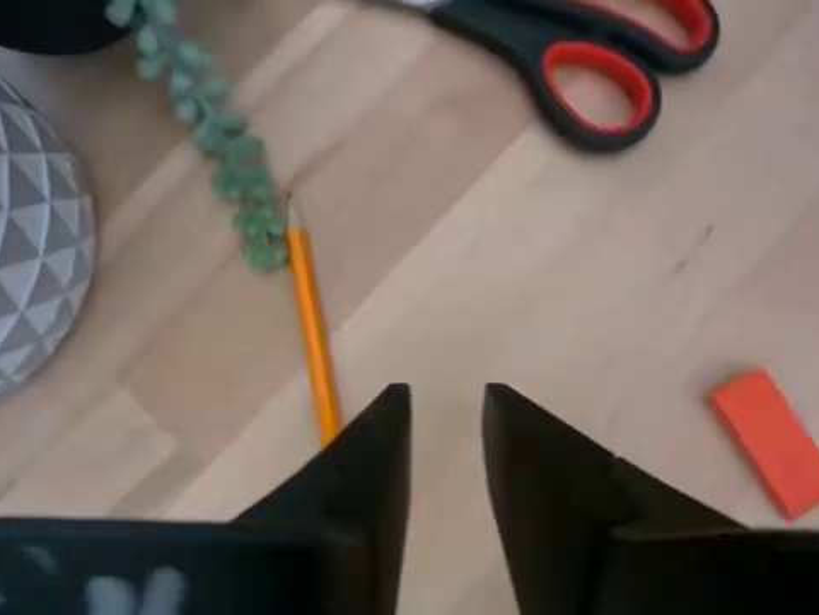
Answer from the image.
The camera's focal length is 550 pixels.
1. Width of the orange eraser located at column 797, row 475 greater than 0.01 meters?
Yes
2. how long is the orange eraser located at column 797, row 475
0.048 meters
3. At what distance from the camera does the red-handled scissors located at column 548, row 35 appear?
0.200 meters
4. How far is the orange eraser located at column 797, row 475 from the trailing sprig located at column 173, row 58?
0.250 meters
